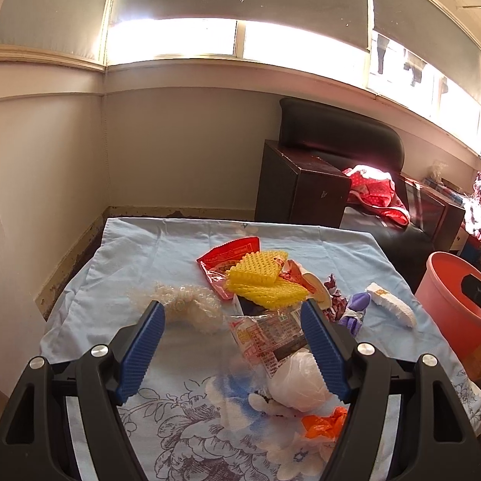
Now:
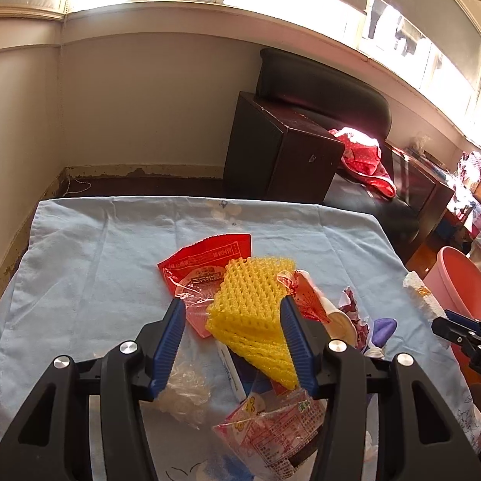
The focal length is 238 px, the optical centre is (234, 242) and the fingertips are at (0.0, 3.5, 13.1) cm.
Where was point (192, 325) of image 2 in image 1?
[218, 292]
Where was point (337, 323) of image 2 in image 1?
[318, 292]
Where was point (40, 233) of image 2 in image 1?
[110, 237]
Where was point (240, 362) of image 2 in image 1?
[245, 304]
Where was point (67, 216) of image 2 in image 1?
[130, 228]
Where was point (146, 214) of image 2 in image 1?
[189, 231]
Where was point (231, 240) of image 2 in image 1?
[247, 242]
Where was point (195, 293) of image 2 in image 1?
[220, 275]
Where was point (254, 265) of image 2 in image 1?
[259, 254]
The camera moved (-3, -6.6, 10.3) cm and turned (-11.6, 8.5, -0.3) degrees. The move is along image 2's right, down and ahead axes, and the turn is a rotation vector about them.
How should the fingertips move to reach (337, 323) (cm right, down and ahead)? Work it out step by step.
In image 1: (318, 292)
Lens distortion: too large to triangulate
Depth by eye ~ 16.0 cm
Right of the camera ~ 7.8 cm
Down from the camera ~ 6.1 cm
Offset = (right, down, depth) - fingertips = (7.8, 6.1, 16.0) - (0.0, 3.5, 13.1) = (7.8, 2.6, 2.9) cm
Would closing now pinch that exact spot? no
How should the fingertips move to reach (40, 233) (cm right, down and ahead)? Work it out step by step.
In image 1: (110, 237)
Lens distortion: noticeable, but triangulation still works here
With the camera's turn undone = (110, 237) rotated by (11.6, -8.5, 0.3) degrees = (57, 184)
Parallax in y = 184 - 233 = -49 px
Pixels from centre = 184 - 242 = -58 px
Depth = (focal length * move down - pixels from centre * move ahead) / parallax = (238 * (-6.6) - (-58) * 10.3) / (-49) = (-1570.8 - (-597.4)) / (-49) = -973.4 / (-49) = 19.9 cm
Right of the camera ~ -21.6 cm
Down from the camera ~ -1.0 cm
Offset = (right, down, depth) - fingertips = (-21.6, -1.0, 19.9) - (0.0, 3.5, 13.1) = (-21.6, -4.5, 6.8) cm
Would closing now pinch that exact spot? no
